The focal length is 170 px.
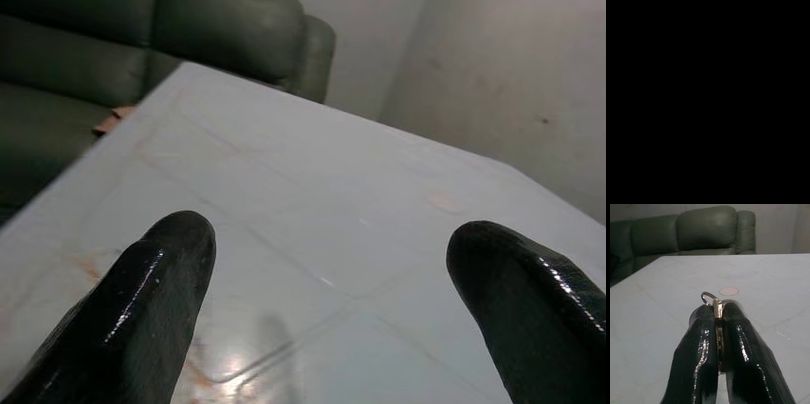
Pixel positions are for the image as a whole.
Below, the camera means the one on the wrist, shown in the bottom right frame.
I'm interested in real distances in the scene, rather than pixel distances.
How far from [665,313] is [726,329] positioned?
30.9cm

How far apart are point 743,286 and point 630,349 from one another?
0.311m

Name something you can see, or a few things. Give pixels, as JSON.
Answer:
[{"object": "keys", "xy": [713, 301]}]

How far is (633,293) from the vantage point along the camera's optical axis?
470 millimetres

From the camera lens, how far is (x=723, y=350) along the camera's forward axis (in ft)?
0.243

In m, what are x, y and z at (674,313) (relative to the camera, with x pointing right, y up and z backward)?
(-0.077, -0.020, -0.361)

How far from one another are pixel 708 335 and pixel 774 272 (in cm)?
52.0

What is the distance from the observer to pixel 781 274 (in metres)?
0.518

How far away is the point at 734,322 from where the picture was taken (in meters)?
0.073

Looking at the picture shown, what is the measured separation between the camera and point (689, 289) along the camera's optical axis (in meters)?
0.462

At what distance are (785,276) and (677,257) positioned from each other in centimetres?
55.3

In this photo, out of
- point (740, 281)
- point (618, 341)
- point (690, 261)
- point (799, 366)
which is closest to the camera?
point (799, 366)

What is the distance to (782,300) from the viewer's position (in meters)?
0.377

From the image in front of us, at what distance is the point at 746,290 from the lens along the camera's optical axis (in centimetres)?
43.7

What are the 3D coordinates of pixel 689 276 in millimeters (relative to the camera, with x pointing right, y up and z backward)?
(-68, 88, -552)

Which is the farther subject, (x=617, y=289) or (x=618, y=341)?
(x=617, y=289)

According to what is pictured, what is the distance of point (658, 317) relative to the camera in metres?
0.350

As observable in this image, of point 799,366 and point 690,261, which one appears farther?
point 690,261
